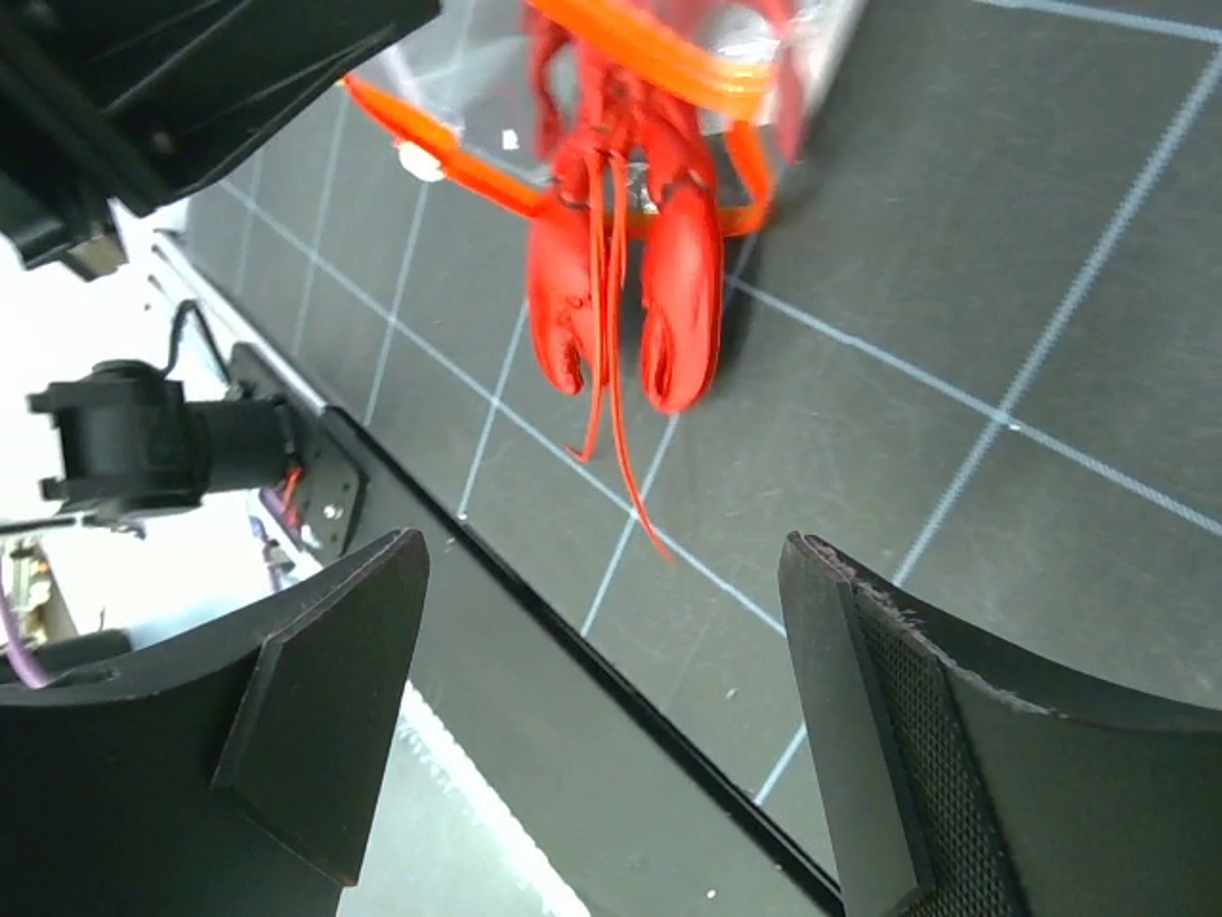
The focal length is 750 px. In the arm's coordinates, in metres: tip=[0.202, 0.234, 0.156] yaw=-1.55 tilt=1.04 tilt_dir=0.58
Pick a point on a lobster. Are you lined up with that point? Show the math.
Lobster: at (625, 115)
Spot straight below the gripper: (884, 495)
Gap right in the image: about -0.076 m
Gap up in the image: about 0.133 m
Image right, in the arm's axes = (cos(yaw), sin(yaw)) = (cos(-1.55), sin(-1.55)) = (0.021, -1.000)
Image up, in the arm's axes = (-sin(yaw), cos(yaw)) = (1.000, 0.021)
Move = gap right * image right + gap up * image up = -0.076 * (0.021, -1.000) + 0.133 * (1.000, 0.021) = (0.131, 0.079) m
Goal = tip + move = (0.202, 0.234) + (0.131, 0.079) = (0.333, 0.313) m
Length of the move = sqrt(0.131^2 + 0.079^2) = 0.153 m
Lined up (within 0.02 m)? 0.153 >= 0.02, so no
